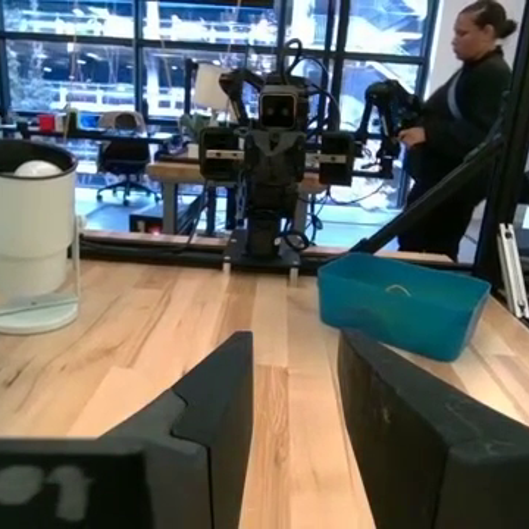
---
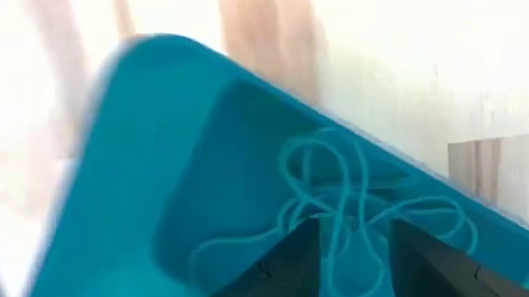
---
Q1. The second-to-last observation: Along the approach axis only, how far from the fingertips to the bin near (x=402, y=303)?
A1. 387 millimetres along the approach axis.

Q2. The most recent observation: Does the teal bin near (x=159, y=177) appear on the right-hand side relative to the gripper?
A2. no

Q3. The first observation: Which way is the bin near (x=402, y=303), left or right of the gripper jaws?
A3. Right, that's it.

